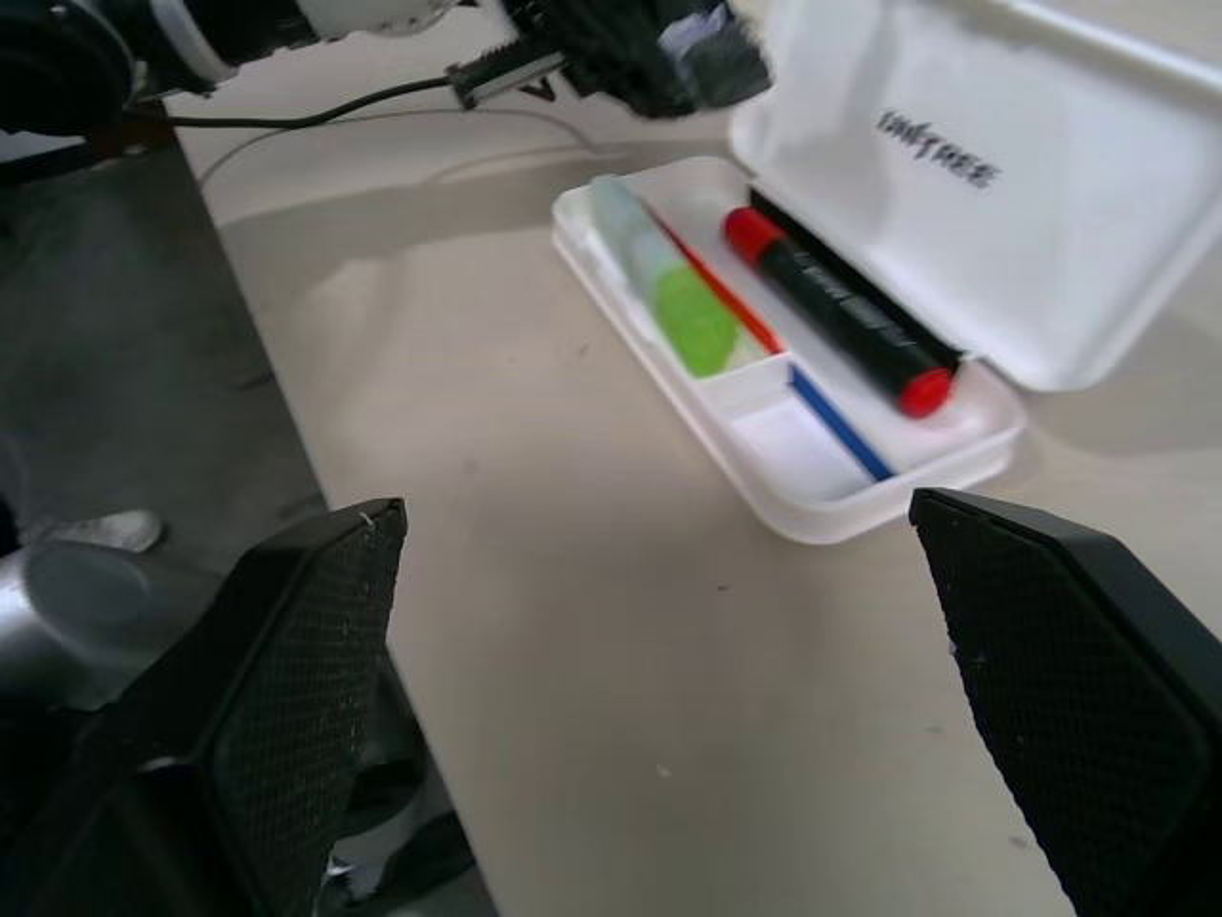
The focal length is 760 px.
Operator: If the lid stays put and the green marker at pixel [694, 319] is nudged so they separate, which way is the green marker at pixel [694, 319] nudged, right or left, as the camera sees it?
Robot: left
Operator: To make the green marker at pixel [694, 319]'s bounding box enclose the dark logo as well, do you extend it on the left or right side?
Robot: right
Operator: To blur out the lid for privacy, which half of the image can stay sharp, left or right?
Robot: left
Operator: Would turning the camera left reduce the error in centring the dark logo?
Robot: no
